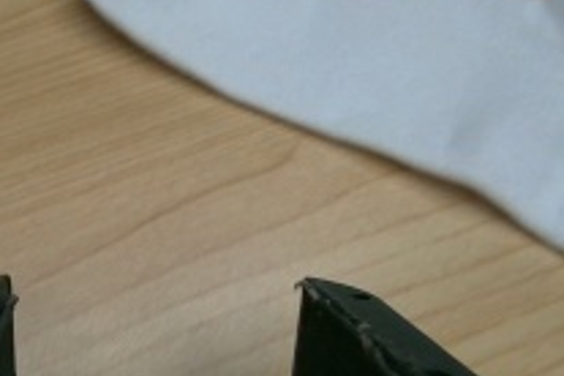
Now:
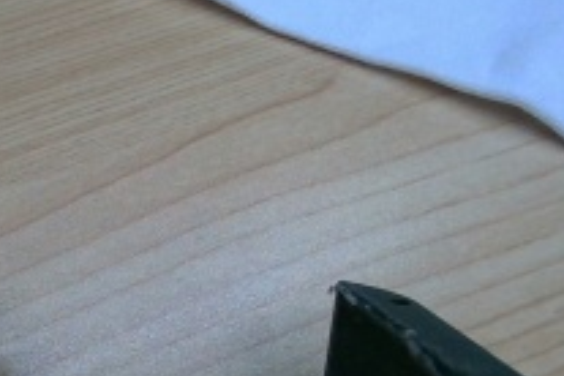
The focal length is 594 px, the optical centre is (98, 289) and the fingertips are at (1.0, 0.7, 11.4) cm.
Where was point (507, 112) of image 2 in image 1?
[460, 191]
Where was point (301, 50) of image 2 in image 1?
[260, 121]
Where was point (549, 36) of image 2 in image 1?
[502, 113]
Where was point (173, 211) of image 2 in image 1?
[130, 296]
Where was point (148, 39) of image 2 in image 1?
[108, 108]
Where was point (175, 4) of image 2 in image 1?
[136, 69]
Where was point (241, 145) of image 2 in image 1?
[198, 225]
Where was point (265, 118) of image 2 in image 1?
[223, 195]
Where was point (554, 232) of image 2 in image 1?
[504, 321]
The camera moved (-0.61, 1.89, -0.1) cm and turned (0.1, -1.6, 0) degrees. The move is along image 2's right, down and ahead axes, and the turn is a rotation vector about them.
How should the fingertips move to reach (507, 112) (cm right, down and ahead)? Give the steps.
Same point in image 1: (460, 191)
Lens distortion: small
Corrected for the turn = (460, 191) rotated by (-0.1, 1.6, 0) degrees = (483, 190)
Parallax in y = 190 - 112 = 78 px
Pixels from centre = 190 - 289 = -99 px
Depth = (focal length · move down - pixels from centre · move ahead) / parallax = (594 · 1.89 - (-99) · (-0.1)) / 78 = (1122.66 - 9.9) / 78 = 1112.76 / 78 = 14.3 cm
Right of the camera = (x - centre x) · depth / focal length = (507 - 98) · 14.3 / 594 = 9.8 cm
Down from the camera = (y - centre y) · depth / focal length = (112 - 289) · 14.3 / 594 = -4.3 cm
From the fingertips = (right, down, depth) - fingertips = (9.8, -4.3, 14.3) - (1.0, 0.7, 11.4) = (8.8, -5.0, 2.9) cm
Between the fingers? no
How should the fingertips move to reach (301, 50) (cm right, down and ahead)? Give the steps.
Same point in image 1: (260, 121)
Lens distortion: small
Corrected for the turn = (260, 121) rotated by (-0.1, 1.6, 0) degrees = (278, 121)
Parallax in y = 121 - 50 = 71 px
Pixels from centre = 121 - 289 = -168 px
Depth = (focal length · move down - pixels from centre · move ahead) / parallax = (594 · 1.89 - (-168) · (-0.1)) / 71 = (1122.66 - 16.8) / 71 = 1105.86 / 71 = 15.6 cm
Right of the camera = (x - centre x) · depth / focal length = (301 - 98) · 15.6 / 594 = 5.3 cm
Down from the camera = (y - centre y) · depth / focal length = (50 - 289) · 15.6 / 594 = -6.3 cm
From the fingertips = (right, down, depth) - fingertips = (5.3, -6.3, 15.6) - (1.0, 0.7, 11.4) = (4.3, -7.0, 4.2) cm
Between the fingers? no
